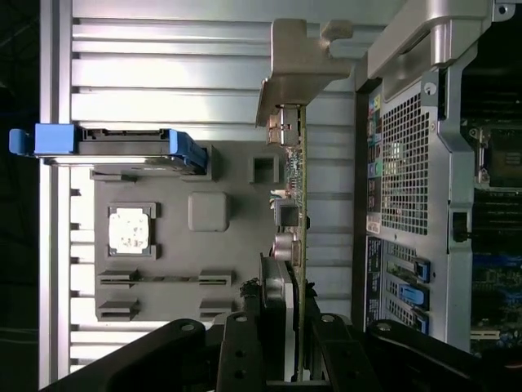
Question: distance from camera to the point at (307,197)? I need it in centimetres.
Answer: 37.6 cm

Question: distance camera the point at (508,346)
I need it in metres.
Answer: 0.359 m

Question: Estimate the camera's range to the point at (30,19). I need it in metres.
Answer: 1.203 m

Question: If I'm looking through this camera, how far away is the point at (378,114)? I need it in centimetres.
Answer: 33.1 cm

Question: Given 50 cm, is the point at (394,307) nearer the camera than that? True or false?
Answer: true

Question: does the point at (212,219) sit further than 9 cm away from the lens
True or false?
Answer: true

